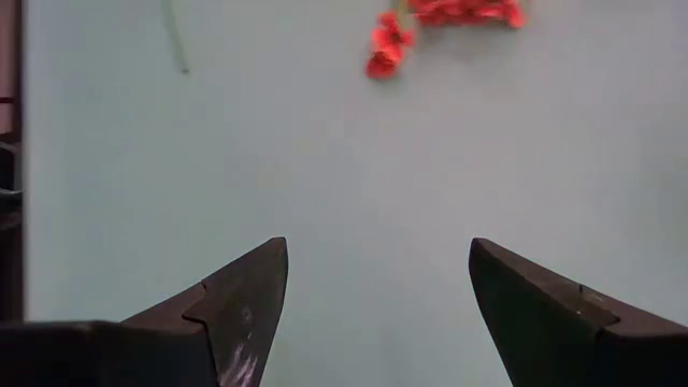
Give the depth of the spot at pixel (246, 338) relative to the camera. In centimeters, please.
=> Close to 7.4 cm.
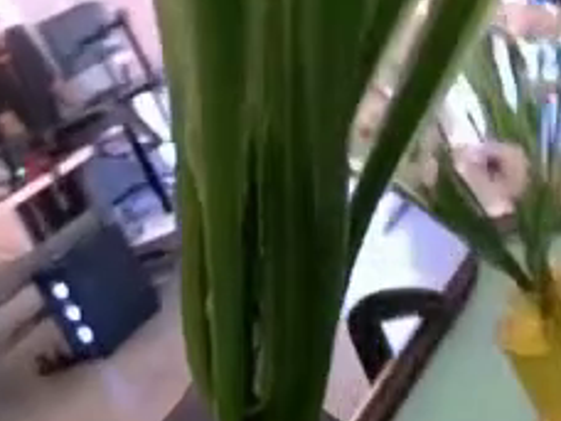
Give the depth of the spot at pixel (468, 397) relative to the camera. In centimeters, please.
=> Close to 61.7 cm.
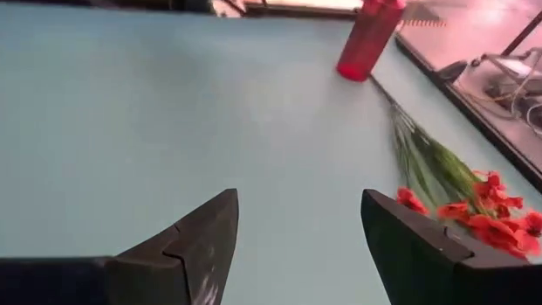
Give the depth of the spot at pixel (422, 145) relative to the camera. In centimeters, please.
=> Close to 35.8 cm.
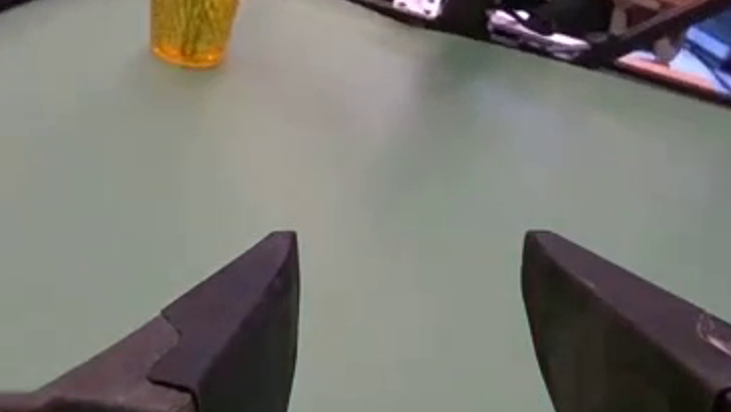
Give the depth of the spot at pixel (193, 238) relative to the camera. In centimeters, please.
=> Close to 34.6 cm.
